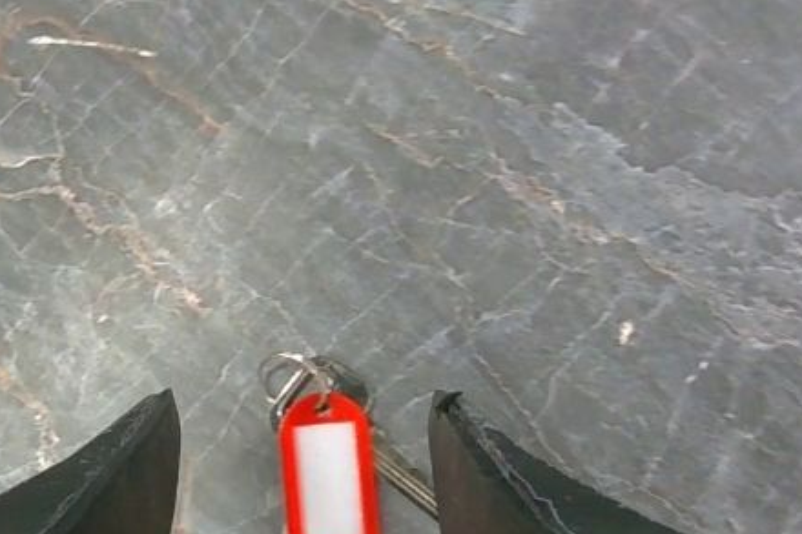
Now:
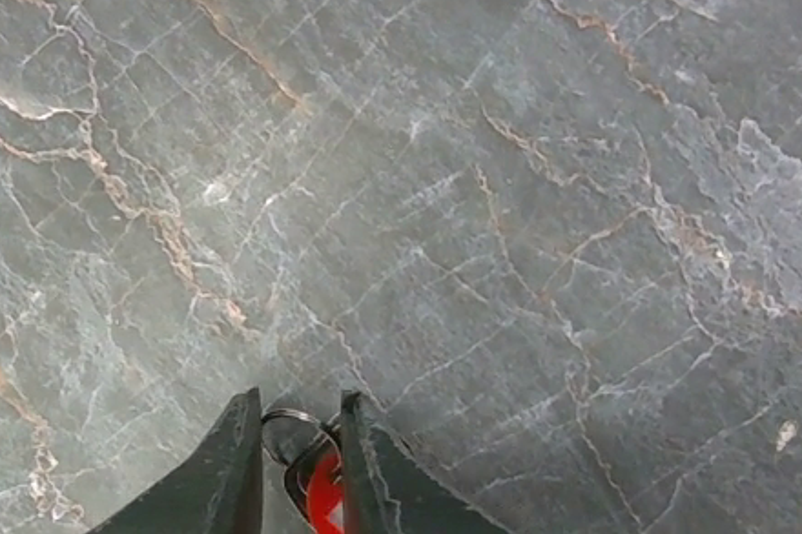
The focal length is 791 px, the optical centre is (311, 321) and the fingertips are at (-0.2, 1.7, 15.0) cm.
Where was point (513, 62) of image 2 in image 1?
[380, 81]
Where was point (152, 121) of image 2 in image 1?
[107, 157]
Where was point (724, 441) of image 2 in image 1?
[581, 343]
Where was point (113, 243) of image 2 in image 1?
[87, 255]
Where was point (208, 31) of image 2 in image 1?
[144, 85]
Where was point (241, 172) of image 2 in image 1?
[183, 187]
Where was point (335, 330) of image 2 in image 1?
[272, 300]
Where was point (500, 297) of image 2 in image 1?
[396, 257]
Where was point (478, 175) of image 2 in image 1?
[366, 167]
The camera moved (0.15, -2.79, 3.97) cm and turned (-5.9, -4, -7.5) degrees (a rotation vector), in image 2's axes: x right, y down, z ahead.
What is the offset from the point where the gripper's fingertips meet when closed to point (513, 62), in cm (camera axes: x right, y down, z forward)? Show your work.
Same point in image 1: (380, 81)
Lens distortion: small
Without the rotation = (380, 81) rotated by (5.9, 4, 7.5) degrees = (477, 2)
Parallax in y = 2 − 62 = -60 px
Pixels from centre = 2 − 321 = -319 px
Depth = (focal length × move down − pixels from centre × move ahead) / parallax = (791 × (-2.79) − (-319) × 3.97) / (-60) = (-2206.89 − (-1266.43)) / (-60) = -940.46 / (-60) = 15.7 cm
Right of the camera = (x − centre x) × depth / focal length = (513 − 311) × 15.7 / 791 = 4.0 cm
Down from the camera = (y − centre y) × depth / focal length = (62 − 321) × 15.7 / 791 = -5.1 cm
From the fingertips = (right, down, depth) − fingertips = (4.0, -5.1, 15.7) − (-0.2, 1.7, 15.0) = (4.2, -6.8, 0.7) cm
Would the fingertips close on that exact spot? no
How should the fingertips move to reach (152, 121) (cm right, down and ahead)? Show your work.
Same point in image 1: (107, 157)
Lens distortion: small
Without the rotation = (107, 157) rotated by (5.9, 4, 7.5) degrees = (189, 51)
Parallax in y = 51 − 121 = -70 px
Pixels from centre = 51 − 321 = -270 px
Depth = (focal length × move down − pixels from centre × move ahead) / parallax = (791 × (-2.79) − (-270) × 3.97) / (-70) = (-2206.89 − (-1071.9)) / (-70) = -1134.99 / (-70) = 16.2 cm
Right of the camera = (x − centre x) × depth / focal length = (152 − 311) × 16.2 / 791 = -3.3 cm
Down from the camera = (y − centre y) × depth / focal length = (121 − 321) × 16.2 / 791 = -4.1 cm
From the fingertips = (right, down, depth) − fingertips = (-3.3, -4.1, 16.2) − (-0.2, 1.7, 15.0) = (-3.1, -5.8, 1.2) cm
Would the fingertips close on that exact spot? no
